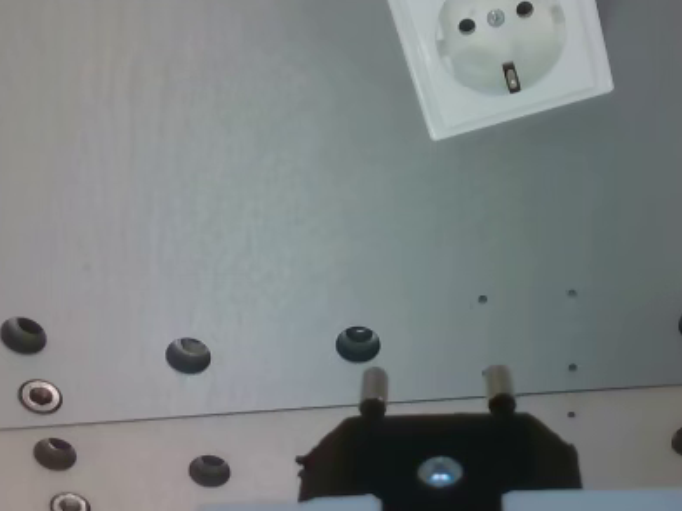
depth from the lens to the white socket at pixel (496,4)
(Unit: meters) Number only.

0.331

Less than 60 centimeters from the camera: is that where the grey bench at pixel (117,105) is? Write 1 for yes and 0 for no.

1

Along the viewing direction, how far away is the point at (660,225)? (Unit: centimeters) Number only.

40.3

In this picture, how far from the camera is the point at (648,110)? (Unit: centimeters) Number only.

38.1

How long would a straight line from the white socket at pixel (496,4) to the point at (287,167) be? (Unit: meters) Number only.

0.108

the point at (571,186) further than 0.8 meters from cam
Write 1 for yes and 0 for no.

0

